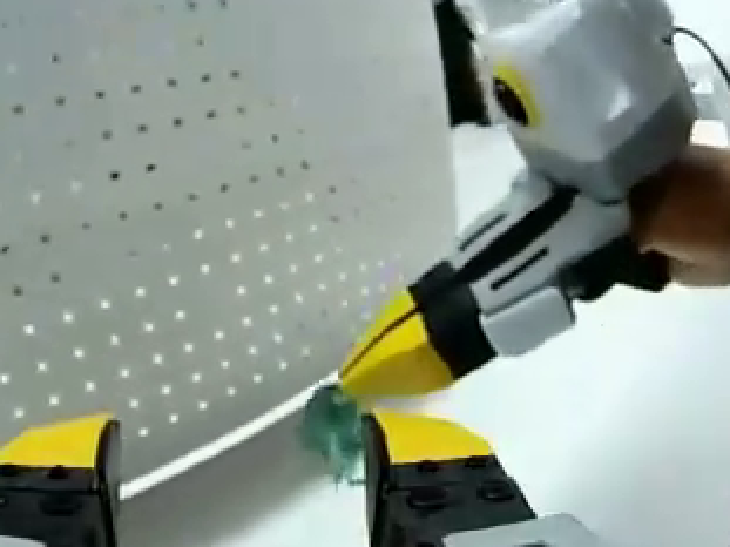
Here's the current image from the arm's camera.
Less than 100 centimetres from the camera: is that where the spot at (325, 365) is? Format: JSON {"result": true}
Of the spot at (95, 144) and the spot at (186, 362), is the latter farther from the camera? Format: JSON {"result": true}
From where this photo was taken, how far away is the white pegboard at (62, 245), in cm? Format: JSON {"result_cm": 25.3}
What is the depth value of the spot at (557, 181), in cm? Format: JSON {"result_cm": 20.0}
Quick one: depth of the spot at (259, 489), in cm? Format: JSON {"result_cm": 33.4}
